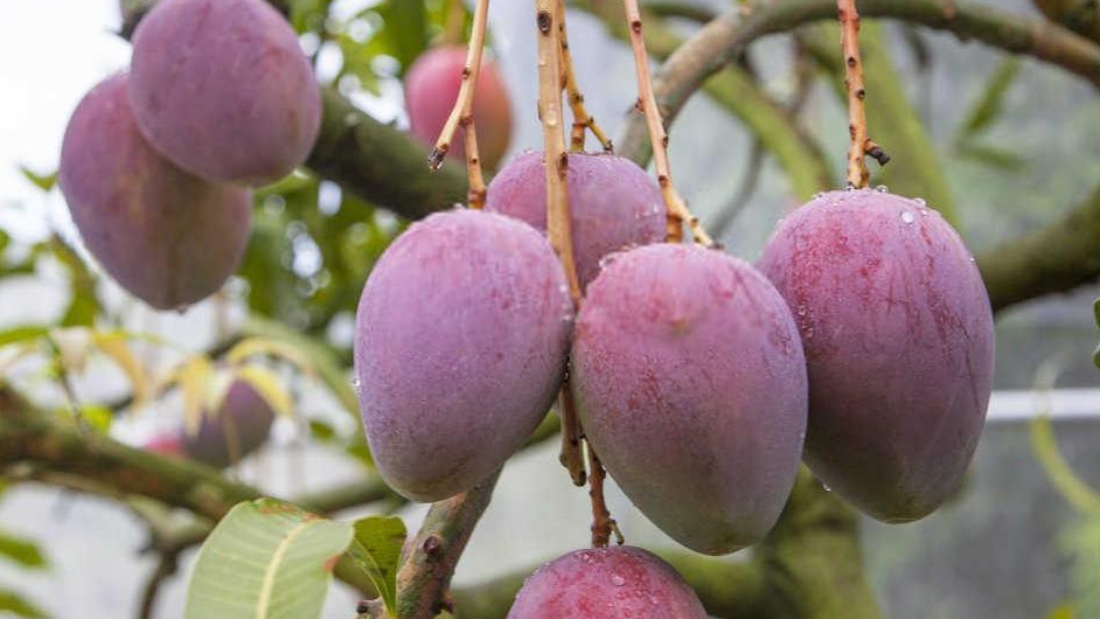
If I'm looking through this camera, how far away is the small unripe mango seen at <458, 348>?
about 74.2 centimetres

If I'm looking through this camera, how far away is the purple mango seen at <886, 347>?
about 76.1 centimetres

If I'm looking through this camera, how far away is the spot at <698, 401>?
about 73.4 centimetres

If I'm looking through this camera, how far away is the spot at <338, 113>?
about 109.8 centimetres

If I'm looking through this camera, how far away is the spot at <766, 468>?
about 74.2 centimetres

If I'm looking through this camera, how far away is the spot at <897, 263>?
about 77.0 centimetres

